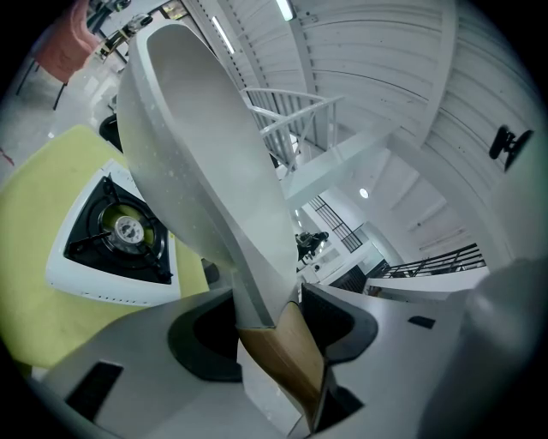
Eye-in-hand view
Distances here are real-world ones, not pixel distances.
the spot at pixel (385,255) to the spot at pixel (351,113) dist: 758 cm
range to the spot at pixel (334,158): 104 cm
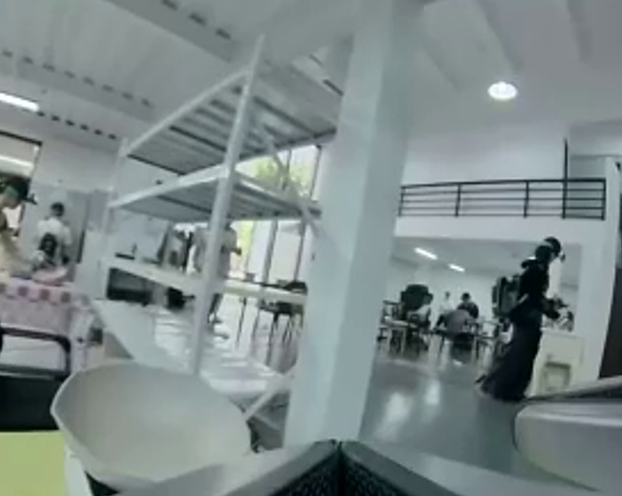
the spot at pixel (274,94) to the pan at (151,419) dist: 136 cm
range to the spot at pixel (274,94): 147 cm
